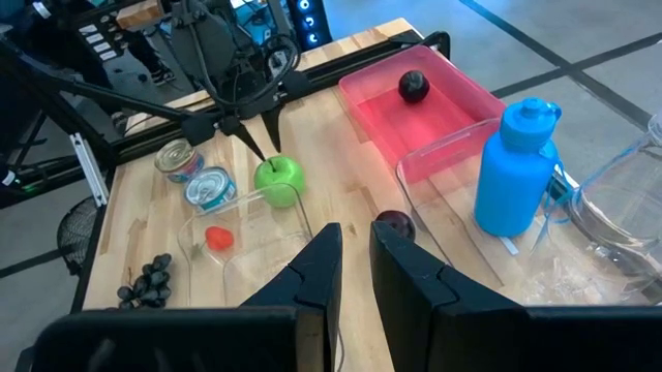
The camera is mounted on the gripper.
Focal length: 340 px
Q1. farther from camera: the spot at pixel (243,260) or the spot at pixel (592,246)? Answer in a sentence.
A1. The spot at pixel (243,260) is the more distant one.

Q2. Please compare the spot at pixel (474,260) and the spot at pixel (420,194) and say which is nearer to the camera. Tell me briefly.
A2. the spot at pixel (474,260)

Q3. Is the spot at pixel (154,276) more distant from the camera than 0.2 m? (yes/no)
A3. yes

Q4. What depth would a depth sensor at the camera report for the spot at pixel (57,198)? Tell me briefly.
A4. About 2.160 m from the camera.

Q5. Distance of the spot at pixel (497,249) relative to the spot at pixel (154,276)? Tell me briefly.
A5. 0.471 m

